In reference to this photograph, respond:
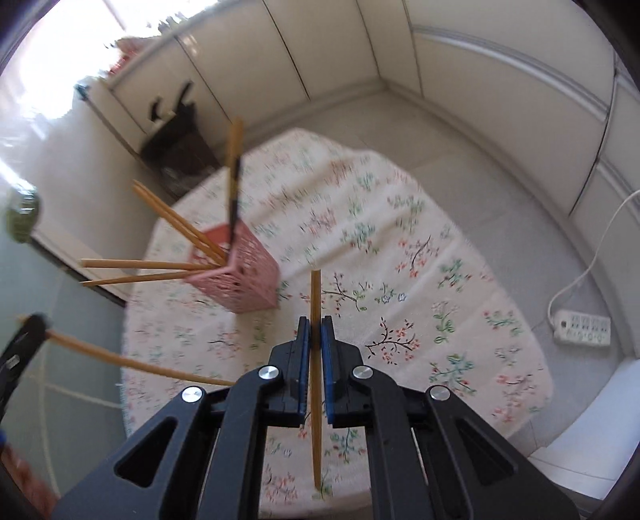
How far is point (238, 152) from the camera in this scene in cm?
20.1

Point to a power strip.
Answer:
(582,328)

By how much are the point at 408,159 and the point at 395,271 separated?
2.046ft

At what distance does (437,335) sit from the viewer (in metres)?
0.23

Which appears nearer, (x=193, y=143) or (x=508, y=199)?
(x=508, y=199)

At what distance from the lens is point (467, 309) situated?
0.739ft

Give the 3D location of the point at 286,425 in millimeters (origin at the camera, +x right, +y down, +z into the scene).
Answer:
(-9, 49, 63)

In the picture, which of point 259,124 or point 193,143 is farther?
point 259,124

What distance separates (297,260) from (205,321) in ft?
0.55

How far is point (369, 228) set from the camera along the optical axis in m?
0.31

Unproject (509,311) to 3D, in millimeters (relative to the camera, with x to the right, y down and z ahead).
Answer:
(210, 52, 205)

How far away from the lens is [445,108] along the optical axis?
0.69 metres

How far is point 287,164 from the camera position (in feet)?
1.47

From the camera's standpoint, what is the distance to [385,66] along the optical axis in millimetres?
879

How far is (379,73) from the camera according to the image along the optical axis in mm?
973

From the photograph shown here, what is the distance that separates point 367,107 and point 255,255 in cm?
107.8

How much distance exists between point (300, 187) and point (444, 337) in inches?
12.33

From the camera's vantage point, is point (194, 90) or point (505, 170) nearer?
point (505, 170)
